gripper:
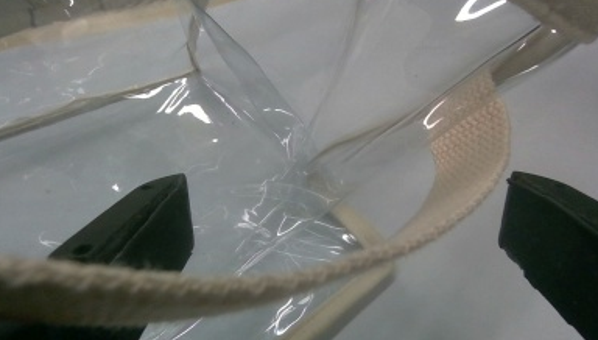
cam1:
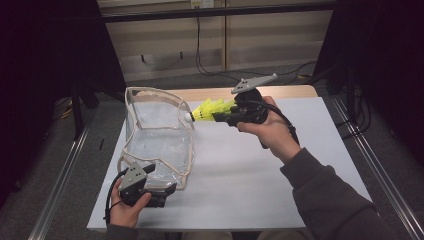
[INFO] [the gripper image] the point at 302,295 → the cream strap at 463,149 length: 106 mm
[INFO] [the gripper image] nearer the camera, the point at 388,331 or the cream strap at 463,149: the cream strap at 463,149
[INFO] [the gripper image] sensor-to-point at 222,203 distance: 205 mm
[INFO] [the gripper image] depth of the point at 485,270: 174 mm
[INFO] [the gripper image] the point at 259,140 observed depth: 245 mm
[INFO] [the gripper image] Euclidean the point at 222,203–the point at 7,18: 365 mm
